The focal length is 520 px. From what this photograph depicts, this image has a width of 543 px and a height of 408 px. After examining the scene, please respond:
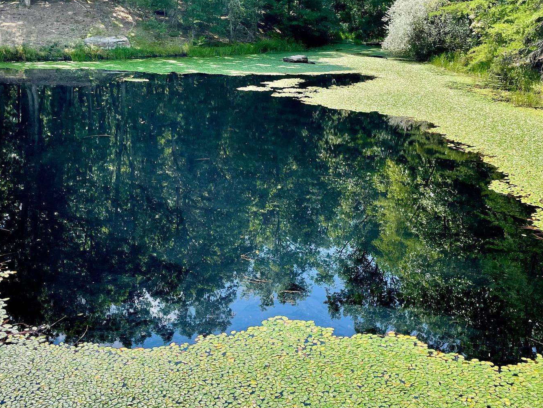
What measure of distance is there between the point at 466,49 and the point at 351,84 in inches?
224

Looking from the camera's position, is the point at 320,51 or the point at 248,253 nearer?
the point at 248,253

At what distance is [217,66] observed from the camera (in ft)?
61.4

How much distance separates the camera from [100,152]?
834 centimetres

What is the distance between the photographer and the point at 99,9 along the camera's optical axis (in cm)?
2345

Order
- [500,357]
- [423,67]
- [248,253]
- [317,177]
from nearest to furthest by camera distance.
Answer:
1. [500,357]
2. [248,253]
3. [317,177]
4. [423,67]

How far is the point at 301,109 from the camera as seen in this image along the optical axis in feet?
39.4

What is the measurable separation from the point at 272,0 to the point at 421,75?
11054 millimetres

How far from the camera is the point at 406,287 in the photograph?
184 inches

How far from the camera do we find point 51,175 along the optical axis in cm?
705

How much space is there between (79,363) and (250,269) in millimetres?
1922

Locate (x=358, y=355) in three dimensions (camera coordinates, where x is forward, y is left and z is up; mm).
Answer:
(3565, -584, -1014)

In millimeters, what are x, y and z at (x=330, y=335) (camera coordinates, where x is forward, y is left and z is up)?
(3817, -422, -949)

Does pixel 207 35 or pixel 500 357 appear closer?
pixel 500 357

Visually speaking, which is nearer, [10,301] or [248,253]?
[10,301]

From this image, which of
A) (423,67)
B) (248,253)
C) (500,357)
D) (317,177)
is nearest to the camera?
(500,357)

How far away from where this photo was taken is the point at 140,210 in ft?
20.1

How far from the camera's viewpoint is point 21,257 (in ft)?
15.4

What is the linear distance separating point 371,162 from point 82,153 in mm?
4629

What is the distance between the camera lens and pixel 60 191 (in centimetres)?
652

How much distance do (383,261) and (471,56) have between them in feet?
46.1

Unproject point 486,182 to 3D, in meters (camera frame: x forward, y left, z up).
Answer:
(7.34, -2.98, 0.30)

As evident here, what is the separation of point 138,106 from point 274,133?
387cm
